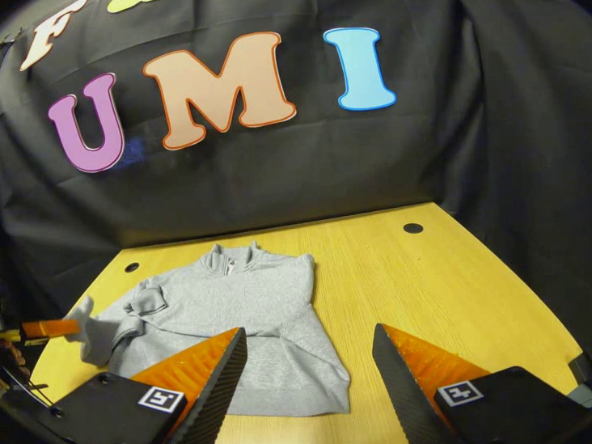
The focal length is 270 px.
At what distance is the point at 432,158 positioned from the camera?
72.2 cm

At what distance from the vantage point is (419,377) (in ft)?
0.266

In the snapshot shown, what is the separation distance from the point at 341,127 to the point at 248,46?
0.367 meters

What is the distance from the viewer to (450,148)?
722 millimetres

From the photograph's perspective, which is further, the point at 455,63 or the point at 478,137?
the point at 478,137

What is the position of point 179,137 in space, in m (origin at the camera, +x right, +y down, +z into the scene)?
(-0.312, -0.255, 0.606)

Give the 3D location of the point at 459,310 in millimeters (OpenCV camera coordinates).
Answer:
(304, 187, 388)

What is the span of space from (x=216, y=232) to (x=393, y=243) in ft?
1.686

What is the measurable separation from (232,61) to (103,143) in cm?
43.7

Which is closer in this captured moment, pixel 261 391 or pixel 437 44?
pixel 261 391

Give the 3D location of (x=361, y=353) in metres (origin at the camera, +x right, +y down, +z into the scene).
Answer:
(0.102, 0.233, 0.350)

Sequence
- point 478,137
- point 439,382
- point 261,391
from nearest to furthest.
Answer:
point 439,382
point 261,391
point 478,137

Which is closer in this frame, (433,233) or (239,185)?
(433,233)

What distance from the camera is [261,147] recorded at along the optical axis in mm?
669

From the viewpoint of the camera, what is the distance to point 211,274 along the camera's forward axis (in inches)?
23.66

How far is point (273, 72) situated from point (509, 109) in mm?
754

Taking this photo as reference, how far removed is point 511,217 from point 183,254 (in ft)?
3.653

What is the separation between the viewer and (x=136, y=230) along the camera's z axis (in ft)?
2.381

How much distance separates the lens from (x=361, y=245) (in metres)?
0.633

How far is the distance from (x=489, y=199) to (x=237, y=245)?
0.919 meters

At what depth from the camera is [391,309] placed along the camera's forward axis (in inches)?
16.75

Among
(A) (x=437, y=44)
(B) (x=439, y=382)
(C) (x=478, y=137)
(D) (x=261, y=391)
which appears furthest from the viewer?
(C) (x=478, y=137)

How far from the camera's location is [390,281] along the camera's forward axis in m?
0.497
